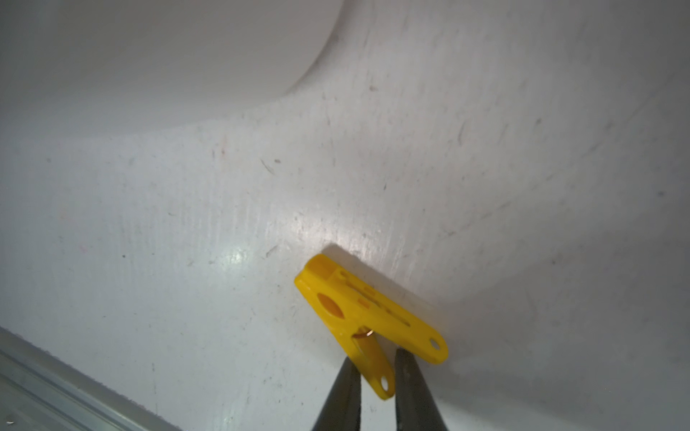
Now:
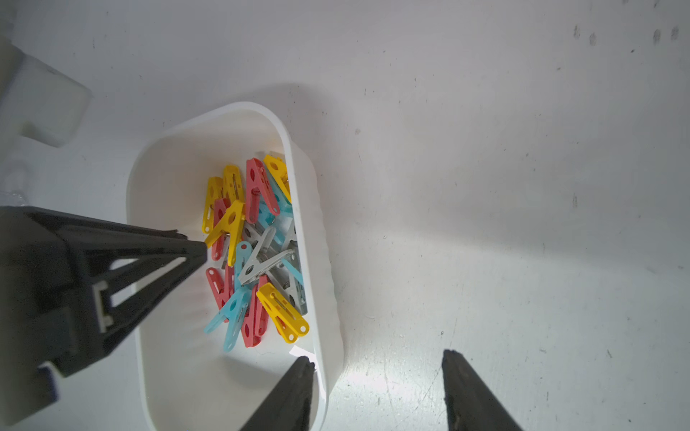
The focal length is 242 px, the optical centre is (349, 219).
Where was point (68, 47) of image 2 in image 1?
out of view
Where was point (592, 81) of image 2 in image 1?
out of view
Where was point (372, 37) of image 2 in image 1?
out of view
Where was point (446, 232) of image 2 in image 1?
out of view
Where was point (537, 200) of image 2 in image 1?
out of view
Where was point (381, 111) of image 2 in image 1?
out of view
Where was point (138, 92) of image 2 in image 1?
out of view
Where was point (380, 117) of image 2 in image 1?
out of view
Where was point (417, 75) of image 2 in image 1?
out of view
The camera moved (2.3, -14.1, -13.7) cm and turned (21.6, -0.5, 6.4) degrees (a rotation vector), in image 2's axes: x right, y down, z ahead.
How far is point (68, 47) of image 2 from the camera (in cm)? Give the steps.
In image 1: out of view, so can't triangulate
Estimated depth ≈ 32.2 cm
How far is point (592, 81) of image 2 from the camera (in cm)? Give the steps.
In image 1: out of view, so can't triangulate
Estimated depth ≈ 18.1 cm
